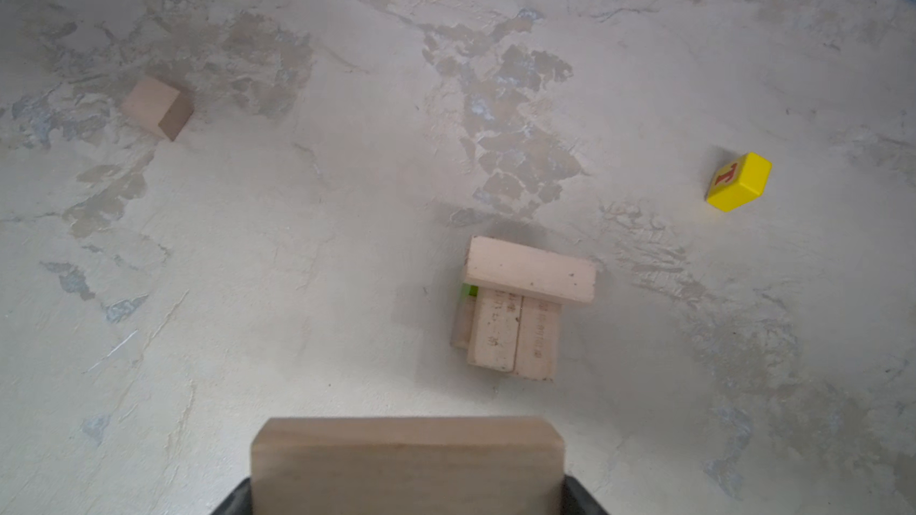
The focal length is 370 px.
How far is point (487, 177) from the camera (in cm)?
28.3
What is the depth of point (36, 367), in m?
0.23
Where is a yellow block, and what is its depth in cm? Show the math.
Pixel: (739, 181)
Endpoints: (729, 164), (749, 201)
Span in the image = √((749 − 729)² + (201 − 164)²) = 42 px
Actual span ≈ 3.1 cm
Depth = focal length × actual span / span in the image = 370 × 3.1 / 42 = 27.3 cm
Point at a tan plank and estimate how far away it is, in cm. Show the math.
Pixel: (350, 480)
Endpoints: (251, 481), (562, 479)
Span in the image = √((562 − 251)² + (481 − 479)²) = 311 px
Actual span ≈ 7.4 cm
Depth = focal length × actual span / span in the image = 370 × 7.4 / 311 = 8.8 cm
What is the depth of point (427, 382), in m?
0.25
